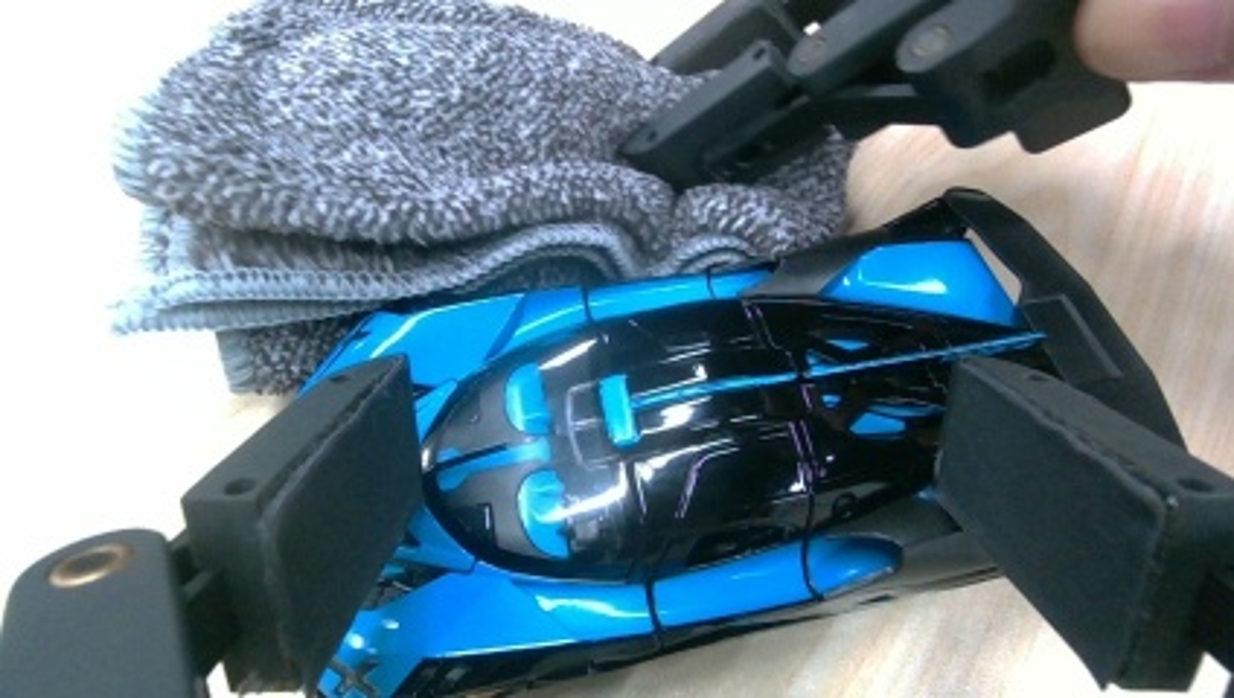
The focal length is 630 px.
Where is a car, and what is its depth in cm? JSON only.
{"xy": [679, 426], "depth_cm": 9.4}
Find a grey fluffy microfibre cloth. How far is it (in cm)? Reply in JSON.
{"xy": [371, 164], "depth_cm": 10.9}
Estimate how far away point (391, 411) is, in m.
0.081
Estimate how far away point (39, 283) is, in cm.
14.3
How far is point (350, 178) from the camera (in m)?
0.105
